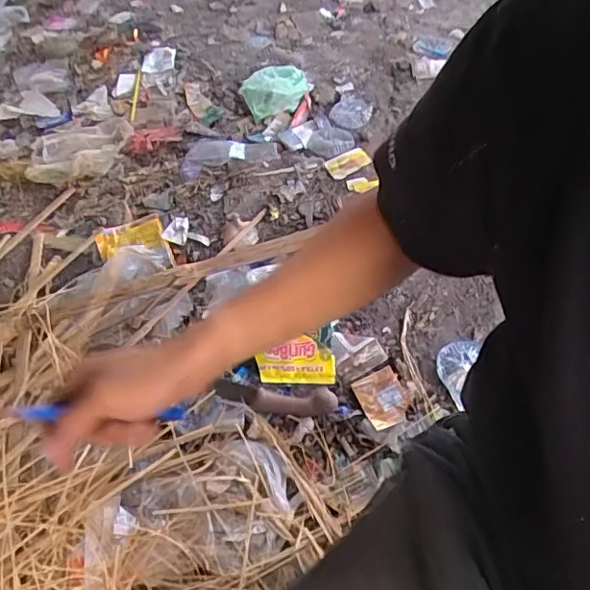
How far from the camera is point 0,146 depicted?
1.186 m

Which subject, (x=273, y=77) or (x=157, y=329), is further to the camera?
(x=273, y=77)

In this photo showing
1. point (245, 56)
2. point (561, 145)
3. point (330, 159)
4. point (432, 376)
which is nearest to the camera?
point (561, 145)

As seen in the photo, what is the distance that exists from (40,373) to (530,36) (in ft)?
2.817

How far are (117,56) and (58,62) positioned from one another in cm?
14.3

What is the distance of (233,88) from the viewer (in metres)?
1.241

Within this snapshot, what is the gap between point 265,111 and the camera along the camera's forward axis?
1176 millimetres

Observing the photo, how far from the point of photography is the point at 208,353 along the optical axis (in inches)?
16.24

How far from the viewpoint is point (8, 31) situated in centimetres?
137.5

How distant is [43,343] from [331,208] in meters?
0.565

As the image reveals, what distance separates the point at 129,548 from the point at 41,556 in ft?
0.378

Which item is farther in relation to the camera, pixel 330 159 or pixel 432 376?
pixel 330 159

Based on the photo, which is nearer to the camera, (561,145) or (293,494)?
(561,145)

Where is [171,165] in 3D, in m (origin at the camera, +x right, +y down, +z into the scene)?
(-0.260, -0.272, 1.105)

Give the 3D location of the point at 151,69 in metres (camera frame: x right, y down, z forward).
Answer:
(-0.355, -0.557, 1.288)

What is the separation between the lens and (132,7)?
1.401m

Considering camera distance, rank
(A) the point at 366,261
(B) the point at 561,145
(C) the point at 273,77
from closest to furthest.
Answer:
(B) the point at 561,145, (A) the point at 366,261, (C) the point at 273,77

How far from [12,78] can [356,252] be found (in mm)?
1222

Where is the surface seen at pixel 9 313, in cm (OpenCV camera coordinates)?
(-49.1, 3.2, 90.7)

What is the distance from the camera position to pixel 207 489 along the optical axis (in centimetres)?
78.0

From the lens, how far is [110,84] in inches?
50.65

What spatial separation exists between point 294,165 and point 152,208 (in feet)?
0.992

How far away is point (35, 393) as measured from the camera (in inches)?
34.25
